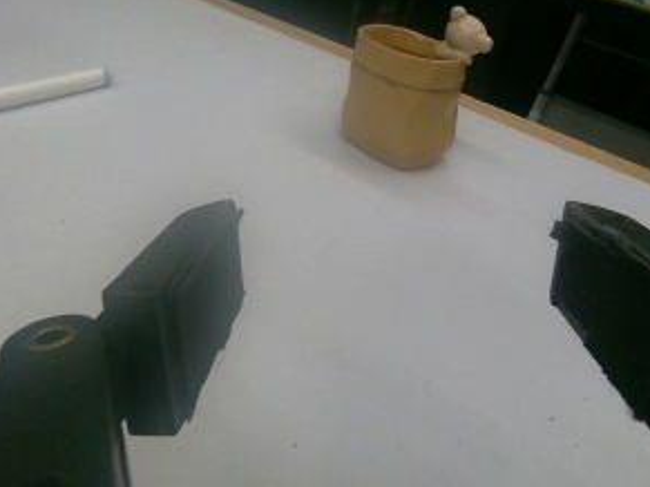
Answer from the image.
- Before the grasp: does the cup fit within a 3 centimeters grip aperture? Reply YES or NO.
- NO.
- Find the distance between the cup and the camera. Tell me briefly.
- Looks like 31.3 centimeters.
